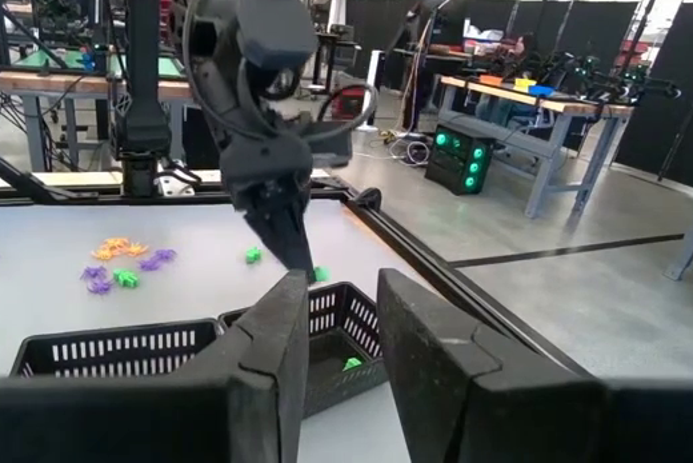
**Question:** What's the left-right, up-down, front-back correction to get the jaws on the tray at (343, 310)? Use a full sentence.
**Answer:** The arm brings its fingertips to the tray at (343, 310) by translating the gripper 36 millimeters right, 197 millimeters down and 309 millimeters forward.

